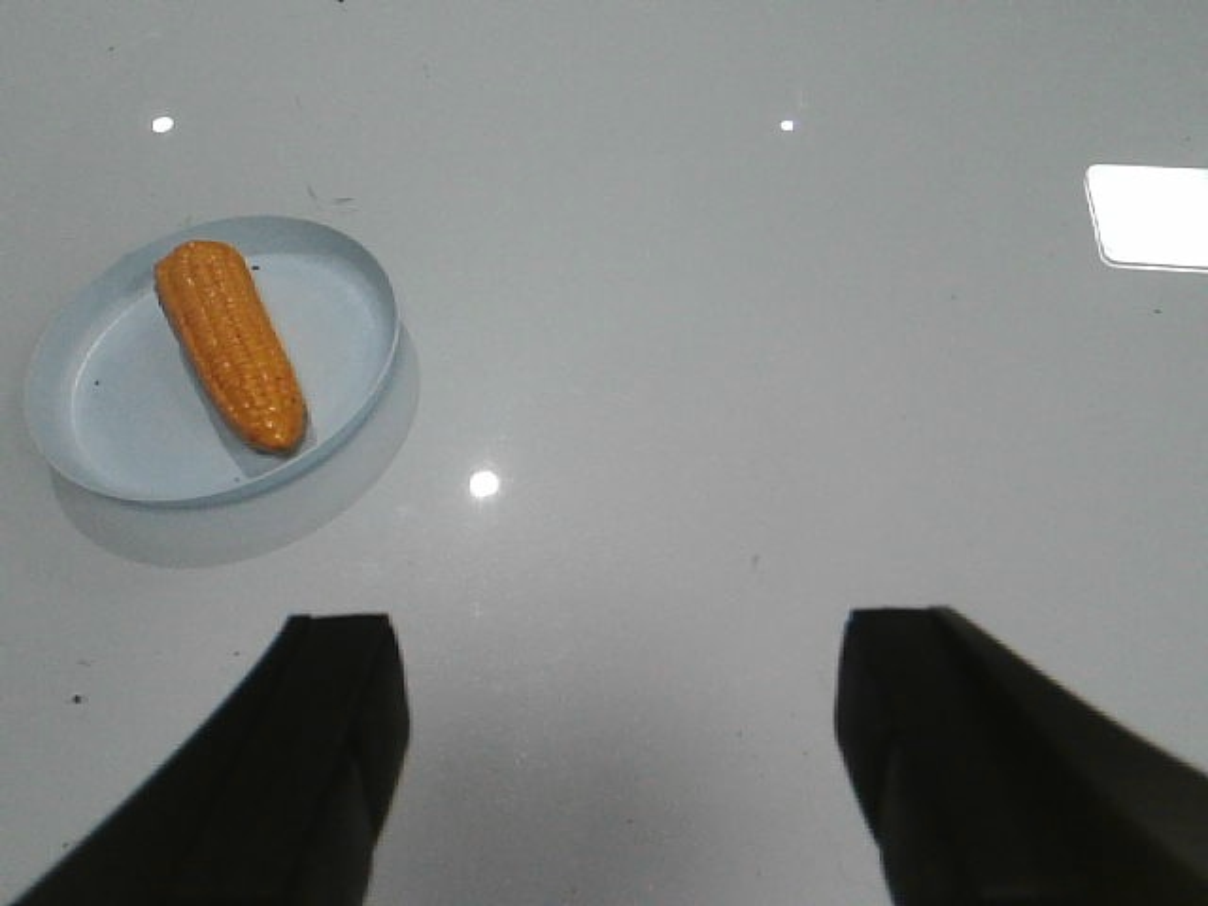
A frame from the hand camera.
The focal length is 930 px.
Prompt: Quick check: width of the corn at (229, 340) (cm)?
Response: 4.1 cm, roughly.

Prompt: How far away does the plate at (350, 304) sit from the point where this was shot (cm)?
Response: Estimated at 50.3 cm.

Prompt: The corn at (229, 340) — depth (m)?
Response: 0.439 m.

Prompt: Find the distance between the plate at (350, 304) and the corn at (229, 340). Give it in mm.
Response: Just about 79 mm.

